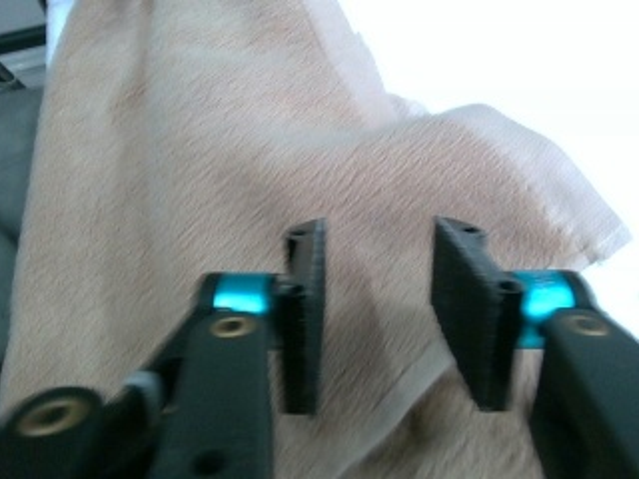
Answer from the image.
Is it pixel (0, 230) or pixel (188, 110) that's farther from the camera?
Pixel (0, 230), by depth.
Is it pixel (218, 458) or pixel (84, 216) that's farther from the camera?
Pixel (84, 216), by depth.
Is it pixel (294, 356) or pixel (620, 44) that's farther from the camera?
Pixel (620, 44), by depth.
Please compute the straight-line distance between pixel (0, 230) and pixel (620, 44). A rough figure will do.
They're about 43 cm apart.
